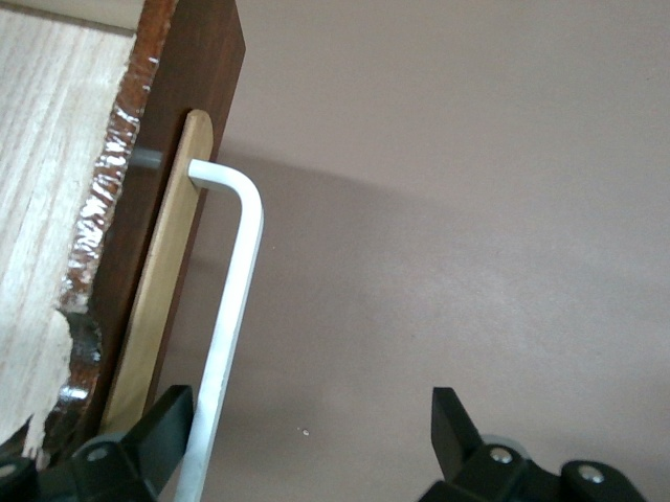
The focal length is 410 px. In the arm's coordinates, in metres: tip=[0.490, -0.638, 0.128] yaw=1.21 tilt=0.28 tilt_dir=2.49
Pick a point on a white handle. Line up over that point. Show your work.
White handle: at (231, 303)
Going straight down, the gripper lands at: (310, 373)
Gap right in the image ≈ -0.028 m
Gap up in the image ≈ 0.041 m
Image right, in the arm's axes = (cos(yaw), sin(yaw)) = (cos(1.21), sin(1.21)) = (0.353, 0.936)
Image up, in the arm's axes = (-sin(yaw), cos(yaw)) = (-0.936, 0.353)
Move = gap right * image right + gap up * image up = -0.028 * (0.353, 0.936) + 0.041 * (-0.936, 0.353) = (-0.048, -0.012) m
Target = tip + move = (0.490, -0.638) + (-0.048, -0.012) = (0.442, -0.650) m
Distance to move = sqrt((-0.048)^2 + (-0.012)^2) = 0.049 m
Lined up to begin with (within 0.02 m)? 0.049 >= 0.02, so no
